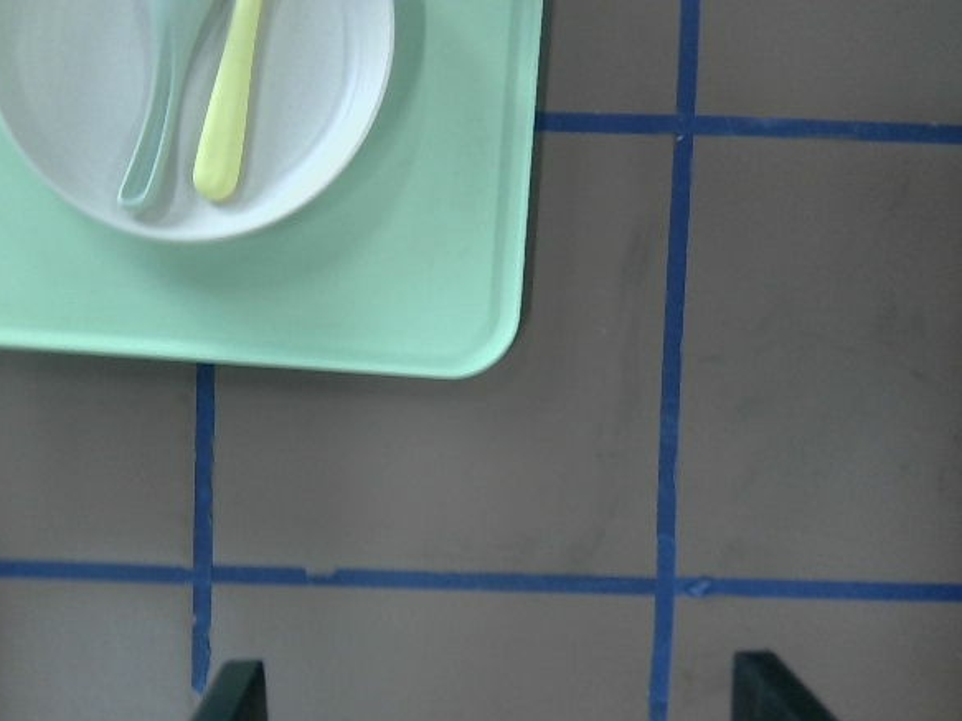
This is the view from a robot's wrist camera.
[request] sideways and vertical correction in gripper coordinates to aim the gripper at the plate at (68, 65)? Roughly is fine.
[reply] 0.20 m to the left, 0.20 m up.
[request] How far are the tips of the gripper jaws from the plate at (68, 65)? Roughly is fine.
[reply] Approximately 0.38 m.
